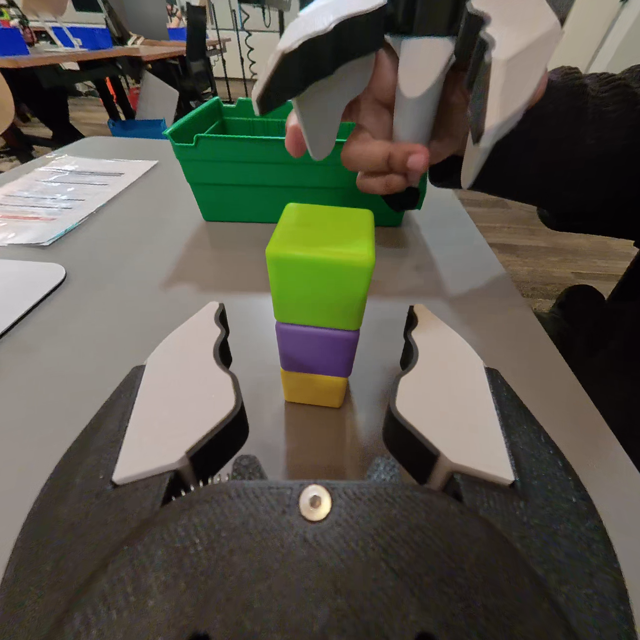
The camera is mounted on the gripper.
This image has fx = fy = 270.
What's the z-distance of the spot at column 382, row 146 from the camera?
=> about 17.6 cm
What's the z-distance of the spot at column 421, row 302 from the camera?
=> about 26.6 cm
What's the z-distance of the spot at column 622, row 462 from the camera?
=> about 17.0 cm
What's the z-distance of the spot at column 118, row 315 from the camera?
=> about 24.3 cm
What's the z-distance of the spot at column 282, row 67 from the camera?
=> about 10.5 cm
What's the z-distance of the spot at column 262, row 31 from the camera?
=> about 449.1 cm
